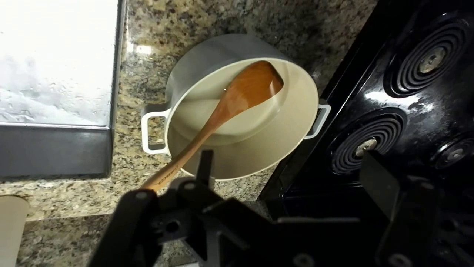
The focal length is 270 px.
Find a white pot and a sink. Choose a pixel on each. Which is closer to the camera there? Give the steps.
White pot: at (293, 122), depth: about 49.0 cm
Sink: at (55, 152), depth: about 55.7 cm
Comparison: 49.0 < 55.7
Closer to the camera: white pot
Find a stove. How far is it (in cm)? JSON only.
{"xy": [426, 122], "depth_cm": 67.8}
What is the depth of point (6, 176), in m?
0.489
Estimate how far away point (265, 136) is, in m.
0.527
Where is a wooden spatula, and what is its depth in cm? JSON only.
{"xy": [224, 111], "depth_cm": 44.4}
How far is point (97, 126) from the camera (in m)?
0.595
